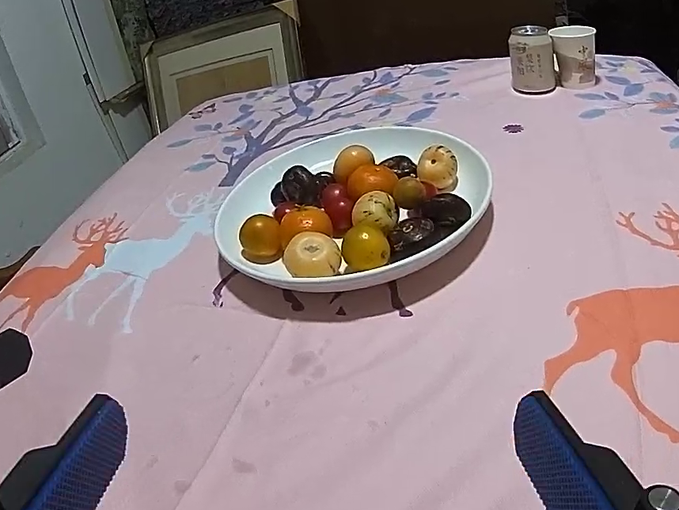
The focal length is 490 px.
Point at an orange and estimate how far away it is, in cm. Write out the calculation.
Pixel: (308, 219)
Opposite edges: (279, 230), (330, 218)
Span in pixels = √((330 - 279)² + (230 - 218)²) = 52 px
True span ≈ 4.4 cm
Depth = focal length · true span / span in pixels = 490 · 4.4 / 52 = 41.5 cm
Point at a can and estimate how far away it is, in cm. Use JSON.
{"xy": [527, 44], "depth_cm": 58.1}
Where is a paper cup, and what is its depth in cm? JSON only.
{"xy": [571, 40], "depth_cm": 56.1}
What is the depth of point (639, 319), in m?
0.28
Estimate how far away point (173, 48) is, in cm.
164.1
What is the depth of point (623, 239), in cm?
34.4
